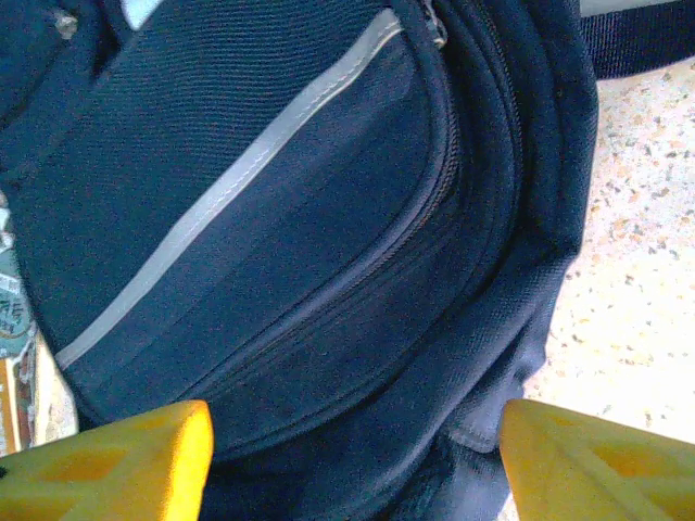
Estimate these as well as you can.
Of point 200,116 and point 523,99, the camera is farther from point 200,116.
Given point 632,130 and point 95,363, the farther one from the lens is point 95,363.
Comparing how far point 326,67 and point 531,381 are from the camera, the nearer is point 326,67.
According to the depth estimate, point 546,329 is 15.8 centimetres from the camera.
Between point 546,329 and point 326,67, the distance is 12.2 centimetres.
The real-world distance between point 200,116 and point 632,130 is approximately 16.1 centimetres.
